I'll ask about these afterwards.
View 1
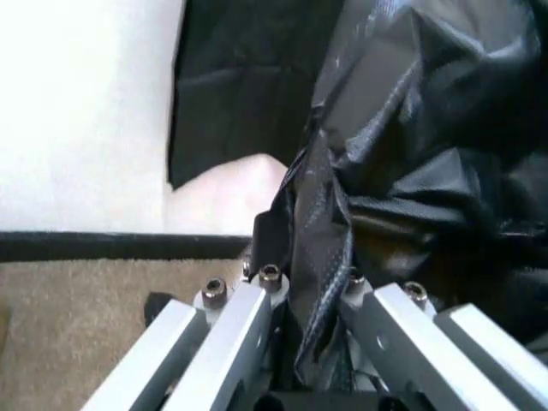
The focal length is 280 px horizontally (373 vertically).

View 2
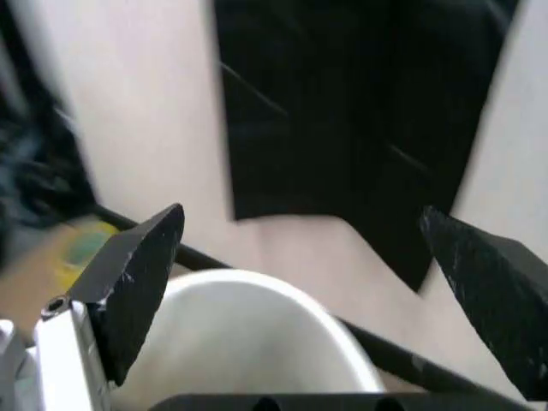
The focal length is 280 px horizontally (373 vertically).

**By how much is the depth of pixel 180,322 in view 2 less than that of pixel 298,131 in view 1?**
14.5 cm

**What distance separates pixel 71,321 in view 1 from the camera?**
41.1 cm

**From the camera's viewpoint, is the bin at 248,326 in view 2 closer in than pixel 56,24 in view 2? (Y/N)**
Y

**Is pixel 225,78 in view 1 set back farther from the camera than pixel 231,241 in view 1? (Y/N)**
N

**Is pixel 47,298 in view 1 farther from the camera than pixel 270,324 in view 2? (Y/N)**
Y

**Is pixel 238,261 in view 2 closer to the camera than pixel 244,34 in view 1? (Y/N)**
N

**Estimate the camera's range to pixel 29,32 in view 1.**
26.8 cm

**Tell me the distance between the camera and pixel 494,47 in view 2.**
21.3 cm

